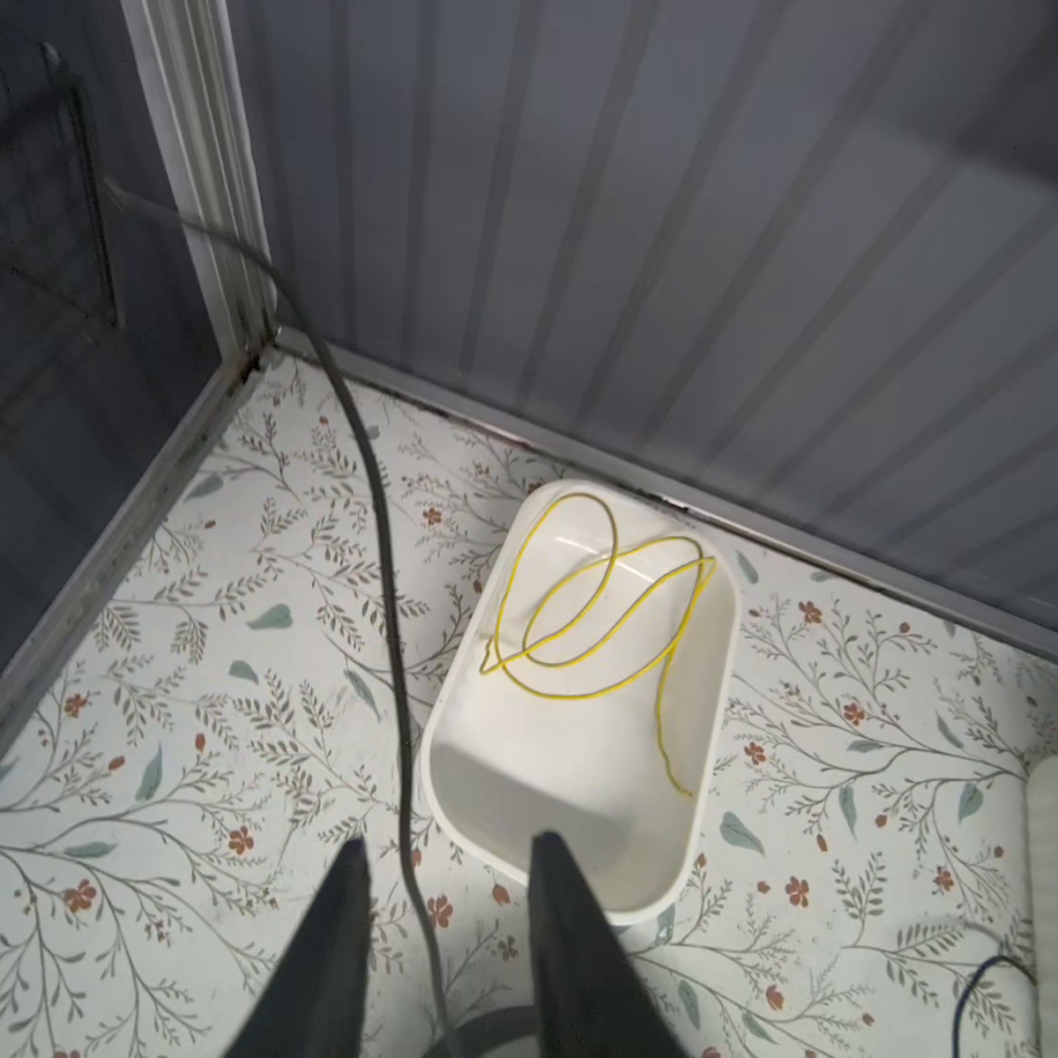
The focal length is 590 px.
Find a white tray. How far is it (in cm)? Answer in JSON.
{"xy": [528, 765], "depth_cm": 39.9}
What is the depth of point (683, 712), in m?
0.398
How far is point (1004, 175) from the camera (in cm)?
29.5
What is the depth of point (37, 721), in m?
0.381
